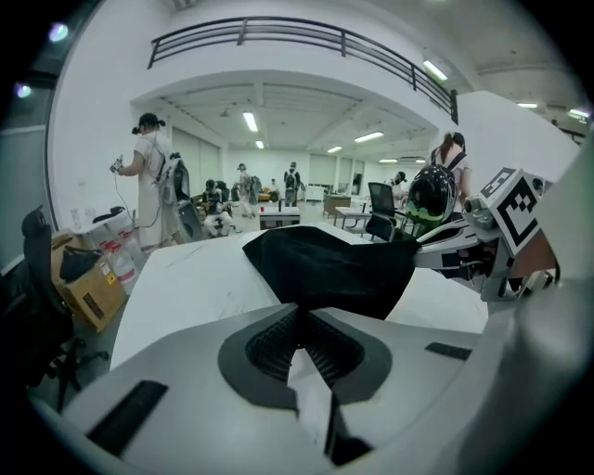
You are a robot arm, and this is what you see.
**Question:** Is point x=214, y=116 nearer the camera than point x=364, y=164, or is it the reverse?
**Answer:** Point x=214, y=116.

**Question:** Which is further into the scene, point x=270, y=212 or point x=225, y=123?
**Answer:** Point x=225, y=123 is deeper.

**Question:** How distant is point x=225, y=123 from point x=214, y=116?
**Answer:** The distance is about 0.57 m.

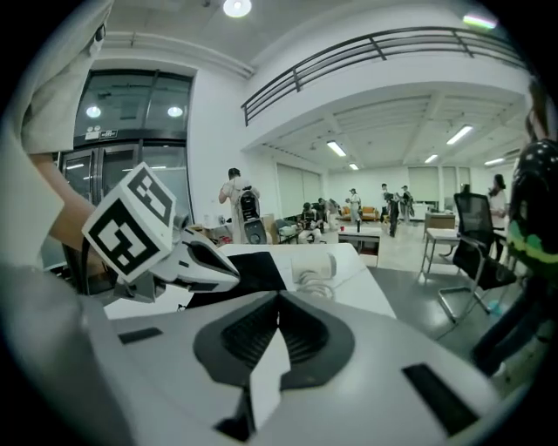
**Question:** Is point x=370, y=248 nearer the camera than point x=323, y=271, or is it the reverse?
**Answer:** Point x=323, y=271.

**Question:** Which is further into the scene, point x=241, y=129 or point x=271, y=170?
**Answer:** Point x=271, y=170 is deeper.

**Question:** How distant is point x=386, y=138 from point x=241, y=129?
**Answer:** The distance is about 3.80 m.

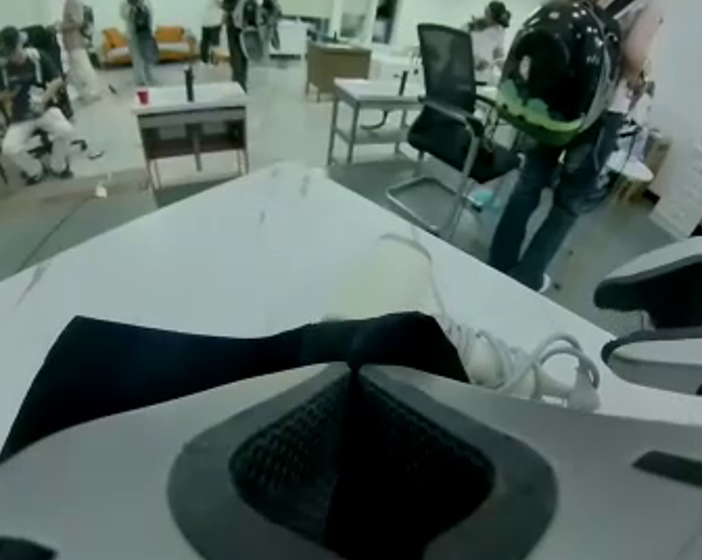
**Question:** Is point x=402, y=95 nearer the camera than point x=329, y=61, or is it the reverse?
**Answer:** Point x=402, y=95.

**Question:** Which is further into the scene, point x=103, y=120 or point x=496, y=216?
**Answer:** Point x=103, y=120 is deeper.

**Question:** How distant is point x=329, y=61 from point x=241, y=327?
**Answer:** The distance is about 4.23 m.

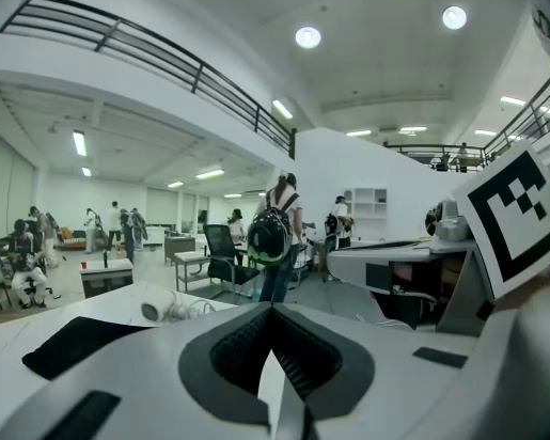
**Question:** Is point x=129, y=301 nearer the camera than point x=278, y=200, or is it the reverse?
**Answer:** Point x=129, y=301.

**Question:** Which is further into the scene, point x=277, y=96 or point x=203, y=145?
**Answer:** Point x=277, y=96 is deeper.

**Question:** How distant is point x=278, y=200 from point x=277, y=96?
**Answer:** The distance is about 4.37 m.

